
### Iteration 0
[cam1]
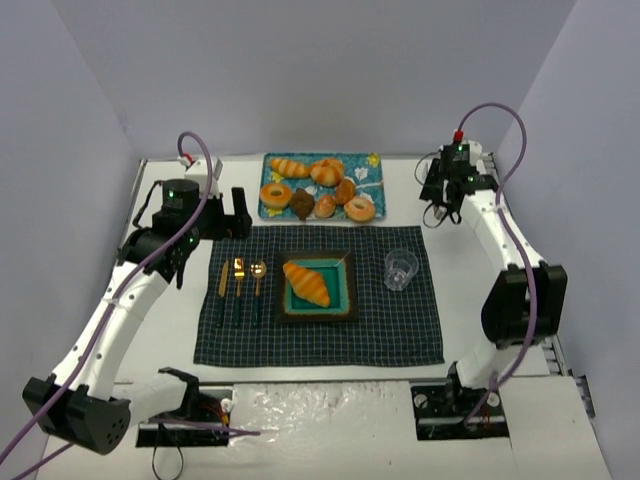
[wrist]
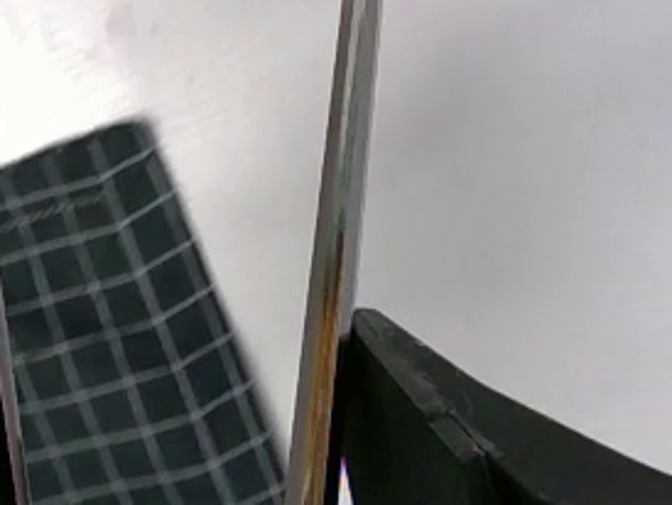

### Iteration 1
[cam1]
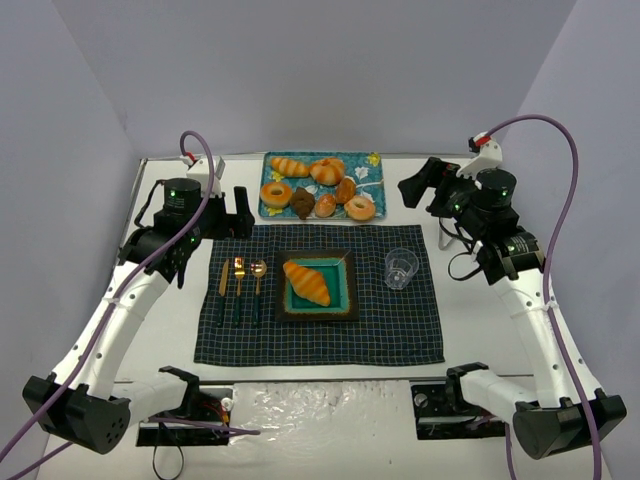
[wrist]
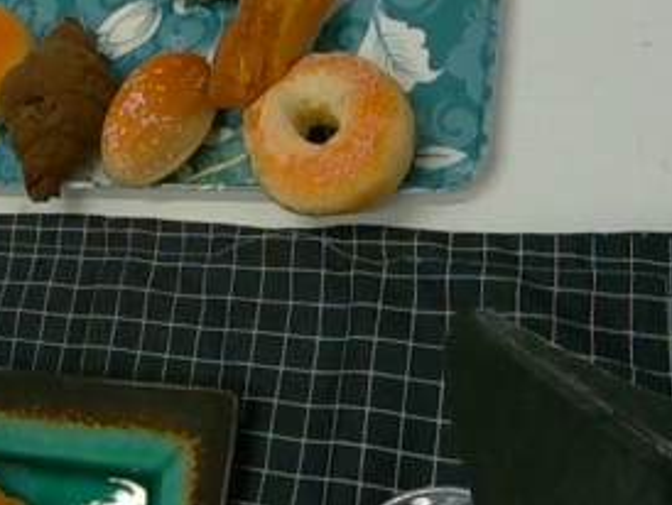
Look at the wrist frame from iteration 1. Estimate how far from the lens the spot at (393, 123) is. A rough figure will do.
That's 47 centimeters.
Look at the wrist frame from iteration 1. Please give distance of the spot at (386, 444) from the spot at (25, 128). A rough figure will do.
26 centimeters
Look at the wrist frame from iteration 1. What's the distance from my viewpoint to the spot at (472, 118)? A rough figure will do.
It's 51 centimeters away.
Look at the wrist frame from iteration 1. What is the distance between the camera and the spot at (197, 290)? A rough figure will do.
Approximately 52 centimeters.
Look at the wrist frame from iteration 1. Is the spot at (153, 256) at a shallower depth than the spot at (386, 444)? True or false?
false
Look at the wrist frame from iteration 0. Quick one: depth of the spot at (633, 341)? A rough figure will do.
The depth is 33 centimeters.
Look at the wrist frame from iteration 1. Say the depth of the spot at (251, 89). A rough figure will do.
50 centimeters from the camera.
